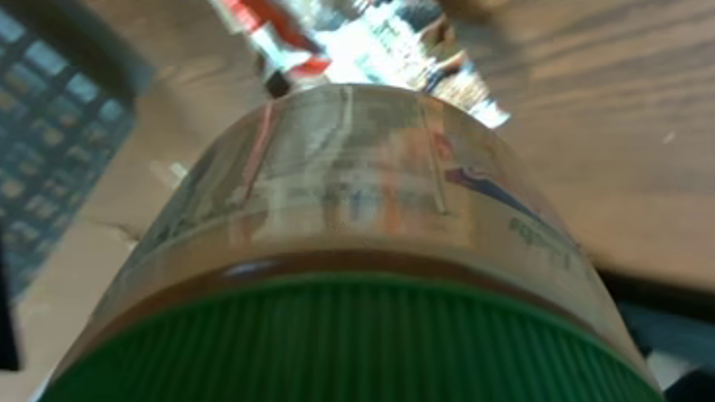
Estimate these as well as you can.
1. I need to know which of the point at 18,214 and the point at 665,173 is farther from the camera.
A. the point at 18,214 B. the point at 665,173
A
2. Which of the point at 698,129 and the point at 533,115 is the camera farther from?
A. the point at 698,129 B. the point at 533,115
B
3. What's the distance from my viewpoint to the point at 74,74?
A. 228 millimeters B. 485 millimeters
B
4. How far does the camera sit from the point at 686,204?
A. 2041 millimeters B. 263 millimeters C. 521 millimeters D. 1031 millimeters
B
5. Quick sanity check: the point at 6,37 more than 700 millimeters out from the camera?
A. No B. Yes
A
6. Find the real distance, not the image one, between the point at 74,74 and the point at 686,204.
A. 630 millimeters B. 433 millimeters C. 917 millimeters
B
